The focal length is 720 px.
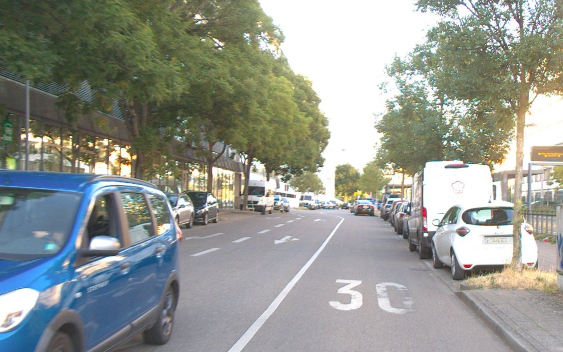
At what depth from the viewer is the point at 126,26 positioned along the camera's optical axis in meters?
12.3

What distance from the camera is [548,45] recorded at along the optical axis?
37.9 feet

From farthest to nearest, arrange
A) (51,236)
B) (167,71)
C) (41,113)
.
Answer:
(41,113) → (167,71) → (51,236)

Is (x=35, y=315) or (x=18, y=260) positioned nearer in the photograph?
(x=35, y=315)

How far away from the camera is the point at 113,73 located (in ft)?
45.5

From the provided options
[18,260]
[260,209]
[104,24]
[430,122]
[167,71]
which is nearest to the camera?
[18,260]

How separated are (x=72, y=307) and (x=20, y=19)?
858 cm

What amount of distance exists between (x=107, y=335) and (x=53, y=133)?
85.3ft

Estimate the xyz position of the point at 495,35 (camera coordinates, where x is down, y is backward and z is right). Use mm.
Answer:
(-2487, -13377, 3976)

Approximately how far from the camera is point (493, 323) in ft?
30.9

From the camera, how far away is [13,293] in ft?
14.6

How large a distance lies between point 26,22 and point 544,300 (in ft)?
30.9

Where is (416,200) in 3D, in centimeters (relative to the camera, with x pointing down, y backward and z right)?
(67, -2066, 390)

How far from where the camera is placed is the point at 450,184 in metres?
19.2

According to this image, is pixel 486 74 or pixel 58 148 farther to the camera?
pixel 58 148

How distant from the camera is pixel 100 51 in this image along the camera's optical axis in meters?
13.9

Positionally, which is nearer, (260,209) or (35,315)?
(35,315)

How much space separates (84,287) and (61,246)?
3.52 ft

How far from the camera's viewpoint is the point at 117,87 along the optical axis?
51.6ft

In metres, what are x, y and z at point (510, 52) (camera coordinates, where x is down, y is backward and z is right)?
(-2.01, -12.32, 3.93)

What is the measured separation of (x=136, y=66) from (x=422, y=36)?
549 centimetres

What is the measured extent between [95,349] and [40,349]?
0.99 metres

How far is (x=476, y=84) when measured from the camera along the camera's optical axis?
42.1 ft
